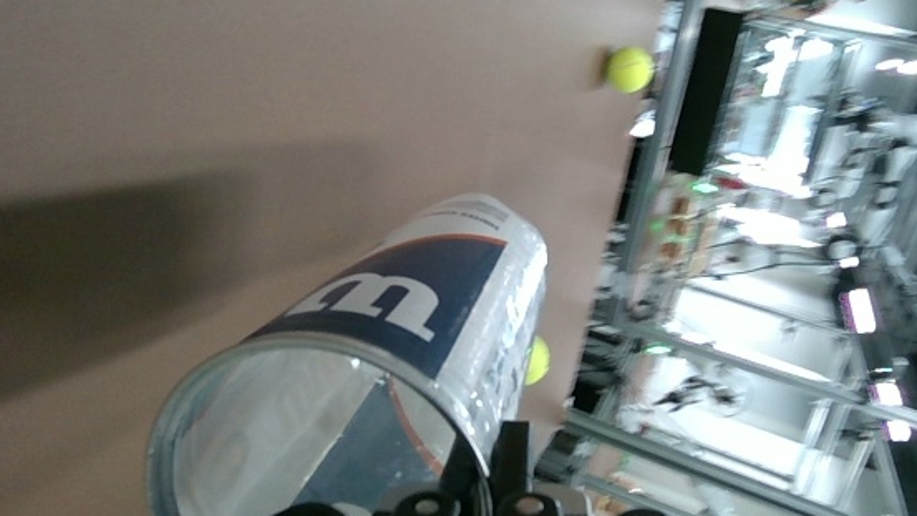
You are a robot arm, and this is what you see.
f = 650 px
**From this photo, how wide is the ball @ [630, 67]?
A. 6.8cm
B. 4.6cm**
A

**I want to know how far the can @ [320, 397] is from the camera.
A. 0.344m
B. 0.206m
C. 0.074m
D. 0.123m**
B

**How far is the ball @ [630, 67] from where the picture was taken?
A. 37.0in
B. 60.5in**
A

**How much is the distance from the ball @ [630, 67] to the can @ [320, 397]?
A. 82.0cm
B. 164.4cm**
A

